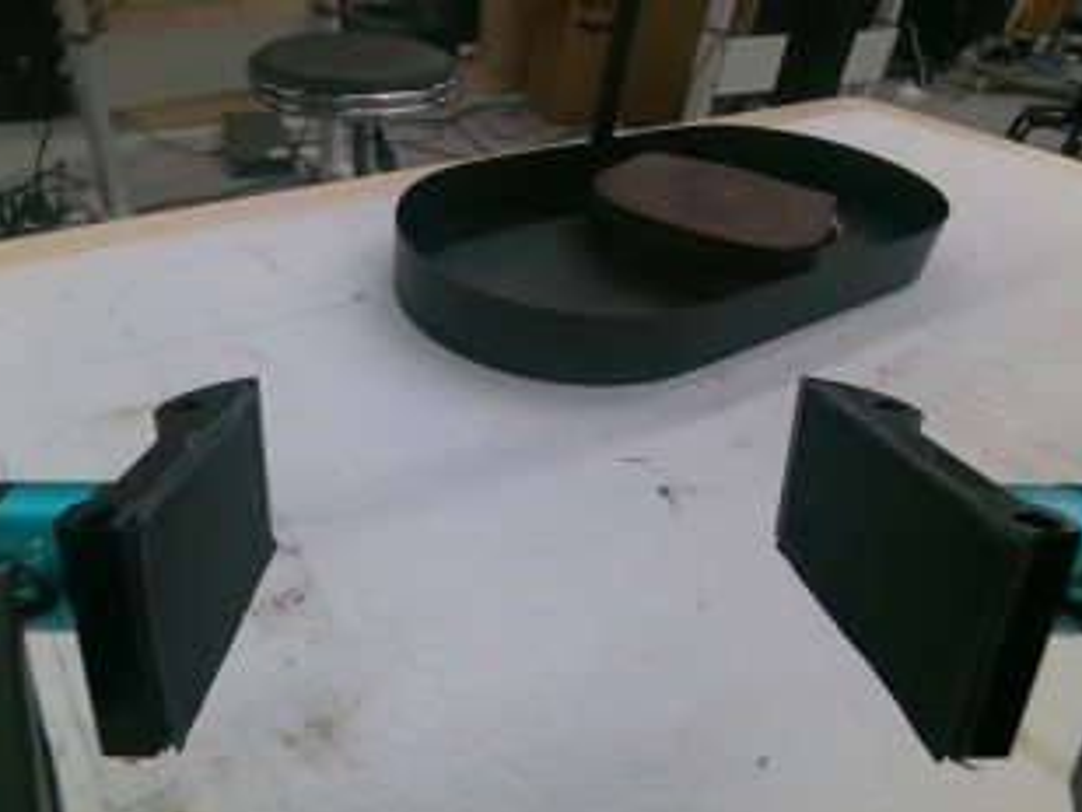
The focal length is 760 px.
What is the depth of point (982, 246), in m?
0.410
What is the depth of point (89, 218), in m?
1.728
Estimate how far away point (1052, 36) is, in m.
3.090
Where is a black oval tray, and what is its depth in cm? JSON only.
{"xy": [642, 323], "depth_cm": 26.5}
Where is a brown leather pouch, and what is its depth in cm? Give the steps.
Position in the image: (702, 211)
Edges: (596, 187), (824, 242)
Span in the image = √((824 − 596)² + (242 − 187)²) = 235 px
Actual span ≈ 10.4 cm
Depth = focal length × actual span ÷ span in the image = 760 × 10.4 ÷ 235 = 33.6 cm
